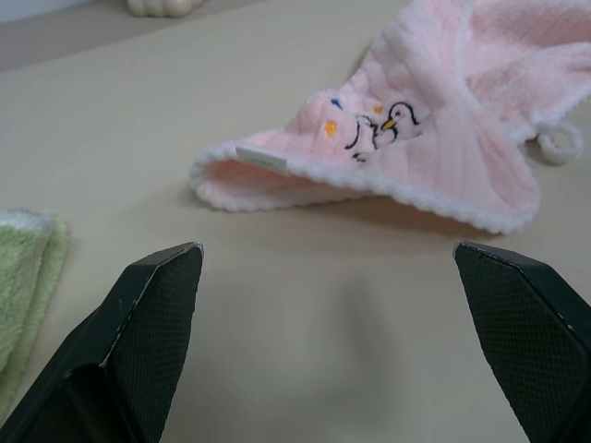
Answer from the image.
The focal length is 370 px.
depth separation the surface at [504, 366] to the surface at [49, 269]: 9 centimeters
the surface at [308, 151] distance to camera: 20 centimeters
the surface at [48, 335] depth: 17 centimeters
